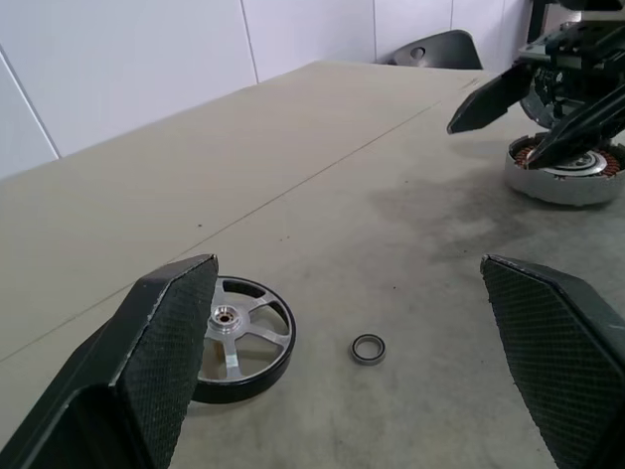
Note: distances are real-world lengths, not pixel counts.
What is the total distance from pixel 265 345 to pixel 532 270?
0.565ft

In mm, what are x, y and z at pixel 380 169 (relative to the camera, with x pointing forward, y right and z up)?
(402, 70, 67)

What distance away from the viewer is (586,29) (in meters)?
0.246

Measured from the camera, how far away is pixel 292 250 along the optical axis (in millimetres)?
307

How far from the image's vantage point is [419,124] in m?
0.488

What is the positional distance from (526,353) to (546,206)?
0.908 feet

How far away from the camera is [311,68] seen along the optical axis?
2.727ft

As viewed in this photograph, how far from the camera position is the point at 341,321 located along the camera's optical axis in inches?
9.56

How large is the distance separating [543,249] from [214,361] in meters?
0.230

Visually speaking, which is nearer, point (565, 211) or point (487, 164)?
point (565, 211)

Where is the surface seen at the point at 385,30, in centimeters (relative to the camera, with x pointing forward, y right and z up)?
(97.6, 18.3, 51.6)

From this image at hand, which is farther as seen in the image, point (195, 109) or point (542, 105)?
point (195, 109)

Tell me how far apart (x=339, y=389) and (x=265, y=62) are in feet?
2.368

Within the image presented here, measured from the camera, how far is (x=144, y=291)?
73mm

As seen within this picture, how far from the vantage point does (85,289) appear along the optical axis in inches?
11.89

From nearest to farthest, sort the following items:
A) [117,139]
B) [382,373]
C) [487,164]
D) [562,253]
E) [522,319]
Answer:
[522,319], [382,373], [562,253], [487,164], [117,139]

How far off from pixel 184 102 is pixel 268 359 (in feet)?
1.938

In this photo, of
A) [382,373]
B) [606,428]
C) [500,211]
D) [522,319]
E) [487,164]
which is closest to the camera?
[606,428]

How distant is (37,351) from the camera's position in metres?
0.254

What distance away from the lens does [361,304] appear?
25.1cm

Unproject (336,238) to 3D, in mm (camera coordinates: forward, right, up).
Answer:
(313, 19, -4)

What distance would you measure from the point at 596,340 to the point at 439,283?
199 mm

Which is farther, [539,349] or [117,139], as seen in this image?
[117,139]
